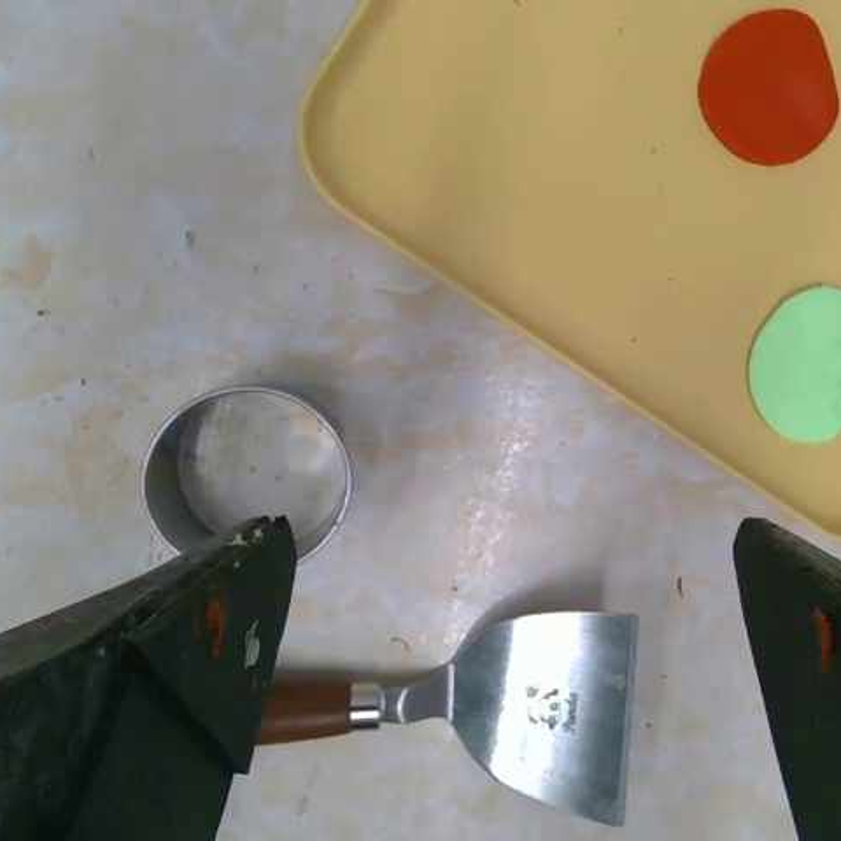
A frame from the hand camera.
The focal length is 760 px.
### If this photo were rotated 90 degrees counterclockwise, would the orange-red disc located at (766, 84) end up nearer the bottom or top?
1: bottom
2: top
2

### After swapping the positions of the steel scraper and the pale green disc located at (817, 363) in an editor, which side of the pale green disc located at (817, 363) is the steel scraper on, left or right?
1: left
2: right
2

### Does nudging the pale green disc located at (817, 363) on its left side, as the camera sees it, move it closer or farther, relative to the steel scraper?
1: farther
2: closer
1

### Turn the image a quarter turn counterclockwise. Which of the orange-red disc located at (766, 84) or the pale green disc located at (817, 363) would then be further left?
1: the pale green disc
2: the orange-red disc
2

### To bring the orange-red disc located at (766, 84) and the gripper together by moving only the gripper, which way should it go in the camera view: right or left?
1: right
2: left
1

